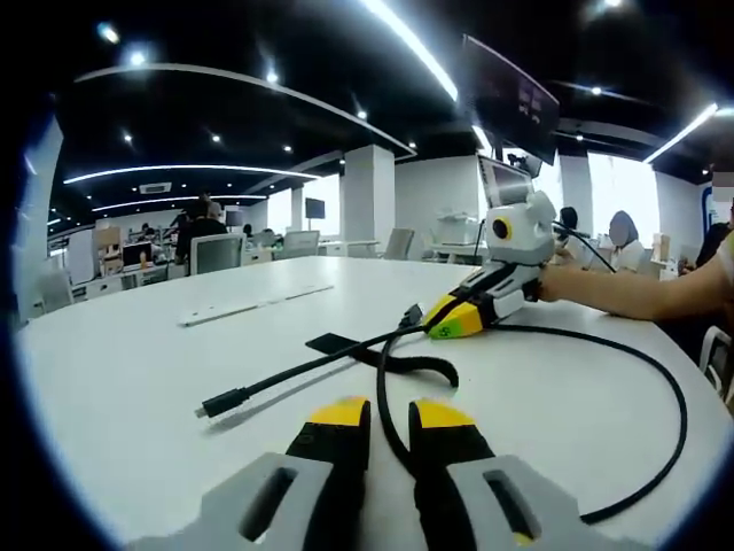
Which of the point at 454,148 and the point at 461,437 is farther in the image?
the point at 454,148

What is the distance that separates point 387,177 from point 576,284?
4.469 m

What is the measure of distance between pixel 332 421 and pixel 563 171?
5042 millimetres

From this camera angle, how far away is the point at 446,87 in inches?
73.99

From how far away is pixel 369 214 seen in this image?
4.111 meters

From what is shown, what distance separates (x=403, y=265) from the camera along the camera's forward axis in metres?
0.728

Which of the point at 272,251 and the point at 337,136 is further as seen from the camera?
the point at 337,136

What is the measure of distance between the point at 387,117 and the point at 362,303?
3.761 m

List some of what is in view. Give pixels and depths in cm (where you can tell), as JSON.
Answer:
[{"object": "long black charging cable", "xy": [669, 379]}, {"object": "small black plug", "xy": [218, 405], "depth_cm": 10.1}, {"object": "black Velcro strap", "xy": [401, 365], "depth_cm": 17.3}]

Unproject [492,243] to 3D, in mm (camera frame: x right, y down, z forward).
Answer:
(126, -45, 259)

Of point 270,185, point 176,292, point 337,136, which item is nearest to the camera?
point 176,292

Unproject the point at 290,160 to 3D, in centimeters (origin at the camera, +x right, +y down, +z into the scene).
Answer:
(-197.0, -261.3, 441.8)

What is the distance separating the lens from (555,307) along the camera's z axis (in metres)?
0.297

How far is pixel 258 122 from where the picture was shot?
107.04 inches

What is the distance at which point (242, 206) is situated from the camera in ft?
19.233

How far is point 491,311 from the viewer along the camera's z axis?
0.214 metres

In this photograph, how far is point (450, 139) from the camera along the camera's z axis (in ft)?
12.406

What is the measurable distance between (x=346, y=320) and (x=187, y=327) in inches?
8.46
